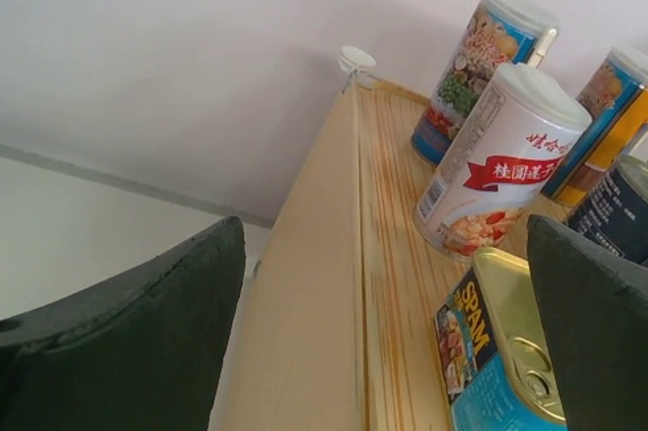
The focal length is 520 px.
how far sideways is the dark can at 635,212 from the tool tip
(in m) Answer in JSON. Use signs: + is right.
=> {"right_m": 0.136}
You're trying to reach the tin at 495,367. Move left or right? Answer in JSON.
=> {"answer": "right"}
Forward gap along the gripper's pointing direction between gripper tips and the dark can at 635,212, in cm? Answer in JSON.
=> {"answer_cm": 7.8}
